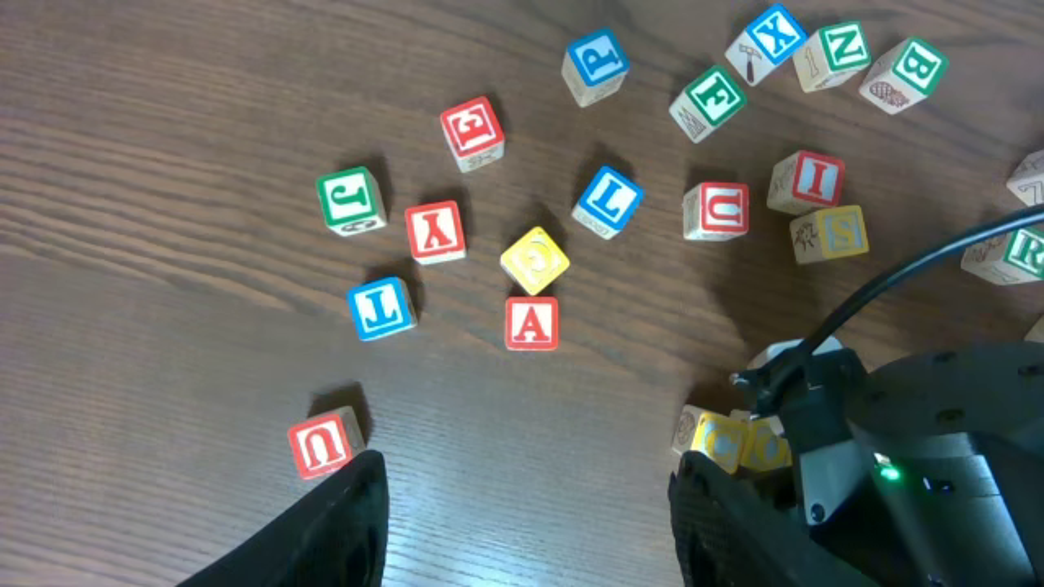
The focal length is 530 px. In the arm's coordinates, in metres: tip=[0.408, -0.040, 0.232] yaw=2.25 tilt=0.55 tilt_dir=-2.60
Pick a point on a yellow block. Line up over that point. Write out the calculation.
Yellow block: pixel (534, 261)
Where the gripper would land: (490, 381)
Offset right in the image ≈ 0.023 m
Offset up in the image ≈ 0.071 m
Image right, in the arm's axes = (cos(yaw), sin(yaw)) = (cos(2.25), sin(2.25)) = (-0.628, 0.778)
Image up, in the arm's axes = (-sin(yaw), cos(yaw)) = (-0.778, -0.628)
Move = offset right × image right + offset up × image up = 0.023 × (-0.628, 0.778) + 0.071 × (-0.778, -0.628) = (-0.070, -0.027) m
New position = tip + move = (0.408, -0.040) + (-0.070, -0.027) = (0.338, -0.067) m
Distance to move = √((-0.070)² + (-0.027)²) = 0.075 m
Already lined up (within 0.02 m)? 0.075 ≥ 0.02, so no
